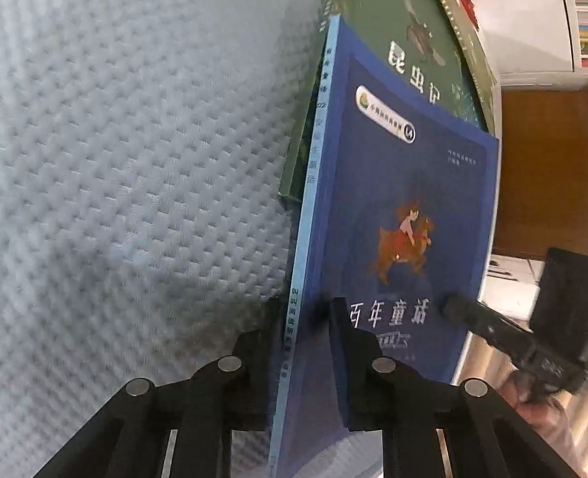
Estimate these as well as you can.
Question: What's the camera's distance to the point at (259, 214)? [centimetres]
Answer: 12.4 centimetres

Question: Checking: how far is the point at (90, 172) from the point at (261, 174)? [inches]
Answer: 2.6 inches

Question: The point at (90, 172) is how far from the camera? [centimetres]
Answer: 7.9 centimetres

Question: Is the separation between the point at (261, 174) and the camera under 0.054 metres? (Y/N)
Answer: N

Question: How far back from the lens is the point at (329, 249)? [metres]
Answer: 0.132 metres

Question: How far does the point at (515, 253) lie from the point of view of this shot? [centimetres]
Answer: 47.1 centimetres

